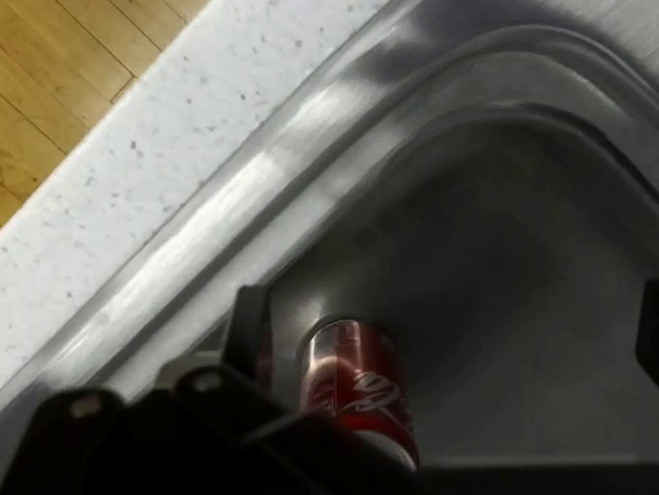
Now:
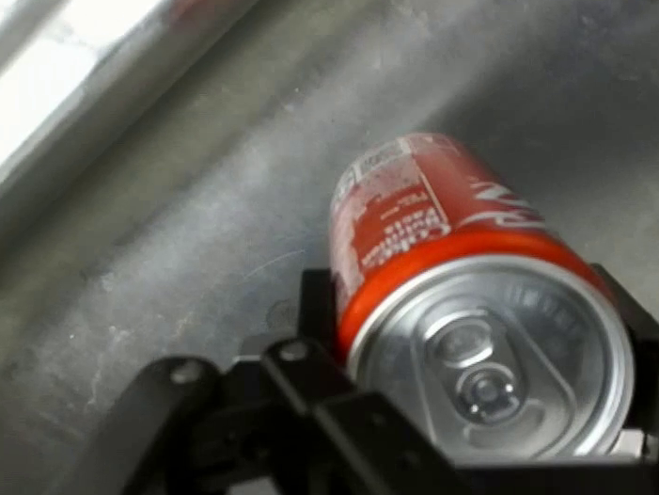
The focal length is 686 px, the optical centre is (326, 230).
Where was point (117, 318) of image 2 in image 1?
hidden
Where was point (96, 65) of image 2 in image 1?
[178, 357]
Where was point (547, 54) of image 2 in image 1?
[483, 256]
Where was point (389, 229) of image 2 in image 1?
hidden
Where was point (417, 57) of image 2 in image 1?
[388, 262]
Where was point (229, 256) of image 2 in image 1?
hidden
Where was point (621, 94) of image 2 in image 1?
[540, 280]
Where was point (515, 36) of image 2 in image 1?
[459, 245]
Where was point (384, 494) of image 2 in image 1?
on the gripper
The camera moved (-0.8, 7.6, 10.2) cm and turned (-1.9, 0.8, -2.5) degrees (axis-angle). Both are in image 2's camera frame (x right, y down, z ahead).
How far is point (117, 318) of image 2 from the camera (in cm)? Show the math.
Match in image 1: hidden, so can't triangulate
Depth ≈ 32.1 cm
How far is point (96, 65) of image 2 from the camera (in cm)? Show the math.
Match in image 1: (178, 357)
Lens distortion: small
Without the rotation = (178, 357) rotated by (1.9, -0.8, 2.5) degrees = (164, 327)
Disparity in y = 327 − 65 = 262 px
Pixels from centre = 327 − 230 = 97 px
Depth = (focal length × move down − pixels from centre × move ahead) / disparity = (686 × 7.6 − 97 × 10.2) / 262 = (5213.6 − 989.4) / 262 = 4224.2 / 262 = 16.1 cm
